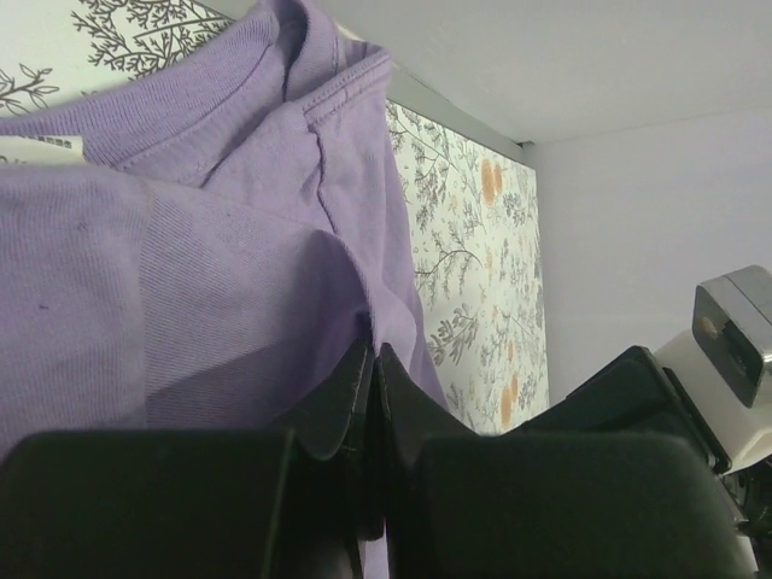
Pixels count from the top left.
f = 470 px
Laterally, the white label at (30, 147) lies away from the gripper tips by 2.3 inches left.
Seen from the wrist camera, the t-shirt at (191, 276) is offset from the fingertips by 1.6 inches left.
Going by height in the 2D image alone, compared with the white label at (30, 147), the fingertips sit lower.
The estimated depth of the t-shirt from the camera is 4.3 inches.
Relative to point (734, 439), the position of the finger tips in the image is higher.
